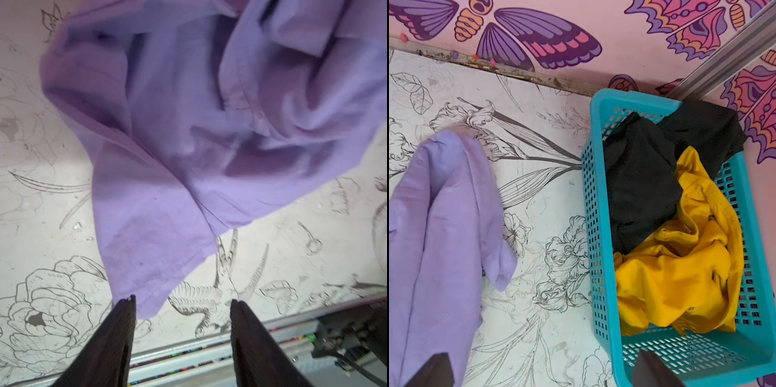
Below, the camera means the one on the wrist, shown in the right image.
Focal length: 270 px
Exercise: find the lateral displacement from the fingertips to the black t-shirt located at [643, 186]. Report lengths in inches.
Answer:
5.2 in right
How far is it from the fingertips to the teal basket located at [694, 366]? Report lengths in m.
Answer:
0.333 m
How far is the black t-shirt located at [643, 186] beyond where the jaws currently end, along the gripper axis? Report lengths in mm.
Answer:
276 mm
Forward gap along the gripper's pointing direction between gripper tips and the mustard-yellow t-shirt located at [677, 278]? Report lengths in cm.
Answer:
20.5 cm
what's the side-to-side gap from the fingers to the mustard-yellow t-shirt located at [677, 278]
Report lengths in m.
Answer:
0.163 m right
